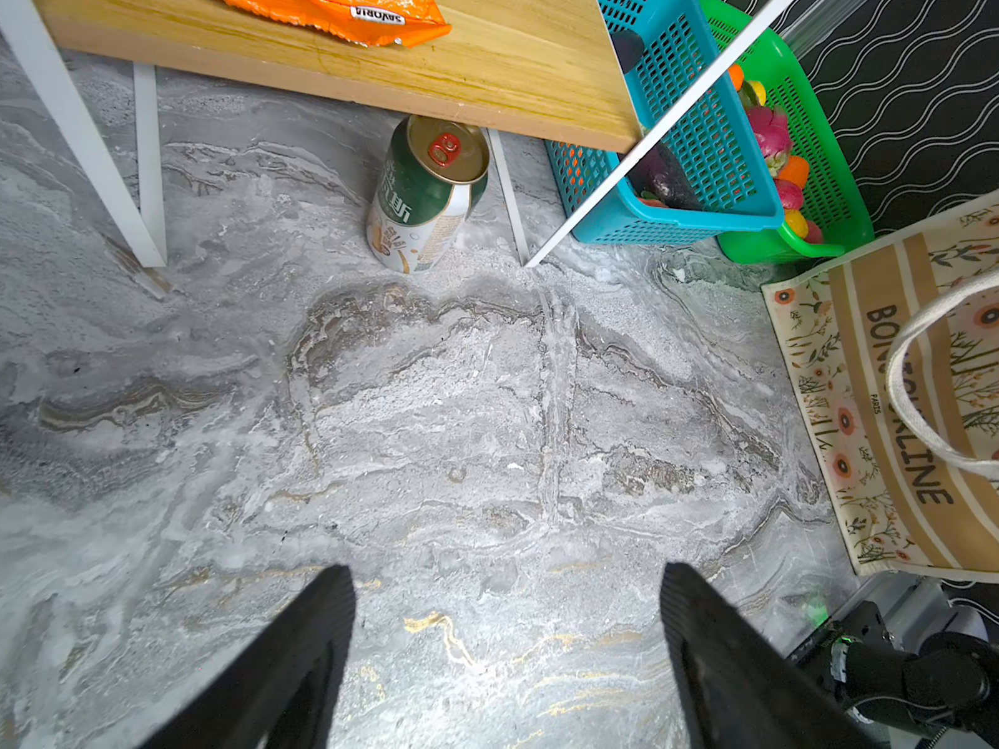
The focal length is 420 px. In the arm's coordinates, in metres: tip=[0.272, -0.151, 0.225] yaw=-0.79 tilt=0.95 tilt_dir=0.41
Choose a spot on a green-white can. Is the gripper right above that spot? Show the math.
Green-white can: pixel (428, 194)
Where the gripper would land: (357, 557)
Offset right in the picture ≈ 0.001 m
Offset up in the picture ≈ 0.193 m
Picture right, in the arm's axes = (cos(yaw), sin(yaw)) = (cos(-0.79), sin(-0.79)) = (0.704, -0.710)
Picture up, in the arm's axes = (-sin(yaw), cos(yaw)) = (0.710, 0.704)
Move = offset right · picture right + offset up · picture up = 0.001 · (0.704, -0.710) + 0.193 · (0.710, 0.704) = (0.138, 0.135) m
Goal = tip + move = (0.272, -0.151) + (0.138, 0.135) = (0.410, -0.016) m
Length of the move = √(0.138² + 0.135²) = 0.193 m
Lined up (within 0.02 m)? 0.193 ≥ 0.02, so no
